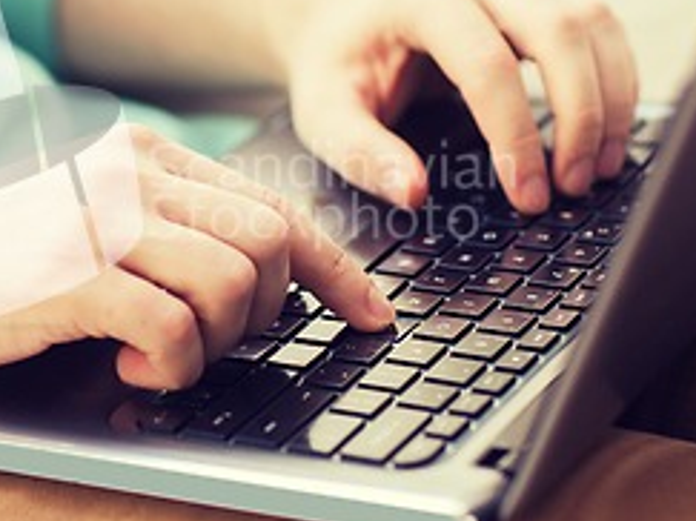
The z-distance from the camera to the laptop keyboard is 101.0 centimetres.
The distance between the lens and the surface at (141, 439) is 96.6 centimetres.
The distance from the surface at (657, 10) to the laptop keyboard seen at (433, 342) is 37.3 centimetres.
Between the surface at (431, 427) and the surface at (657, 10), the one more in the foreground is the surface at (431, 427).
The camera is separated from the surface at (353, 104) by 118.2 centimetres.
